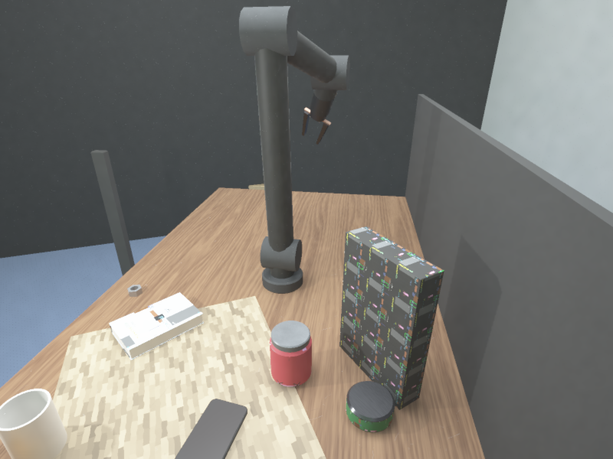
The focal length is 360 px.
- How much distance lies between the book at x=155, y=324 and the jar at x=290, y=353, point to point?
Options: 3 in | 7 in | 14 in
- 14 in
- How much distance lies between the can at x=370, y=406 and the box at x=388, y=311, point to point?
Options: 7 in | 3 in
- 7 in
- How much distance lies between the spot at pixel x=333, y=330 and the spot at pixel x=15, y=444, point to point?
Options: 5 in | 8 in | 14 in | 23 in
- 23 in
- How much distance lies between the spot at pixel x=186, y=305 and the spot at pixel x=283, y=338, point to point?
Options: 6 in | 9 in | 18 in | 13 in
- 13 in
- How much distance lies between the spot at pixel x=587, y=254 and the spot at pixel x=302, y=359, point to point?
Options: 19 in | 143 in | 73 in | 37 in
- 19 in
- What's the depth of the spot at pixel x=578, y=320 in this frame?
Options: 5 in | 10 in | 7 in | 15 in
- 15 in
